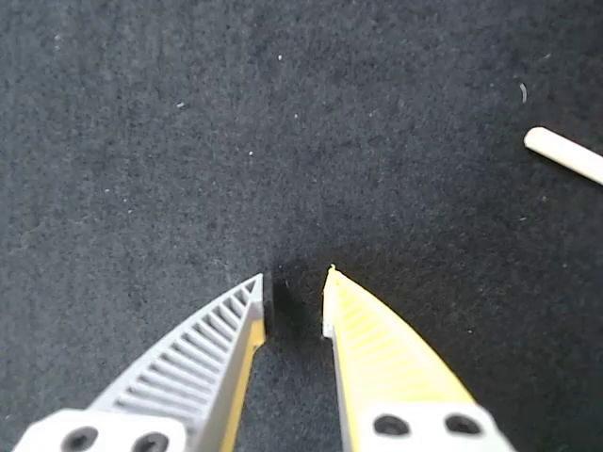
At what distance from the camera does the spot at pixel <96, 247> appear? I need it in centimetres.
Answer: 12.9 centimetres
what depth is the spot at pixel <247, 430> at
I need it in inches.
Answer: 5.1 inches
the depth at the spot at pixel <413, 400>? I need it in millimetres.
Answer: 74 millimetres
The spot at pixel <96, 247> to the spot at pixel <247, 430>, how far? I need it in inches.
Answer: 2.8 inches
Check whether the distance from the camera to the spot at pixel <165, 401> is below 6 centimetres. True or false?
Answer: false
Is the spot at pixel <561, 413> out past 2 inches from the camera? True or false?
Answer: true
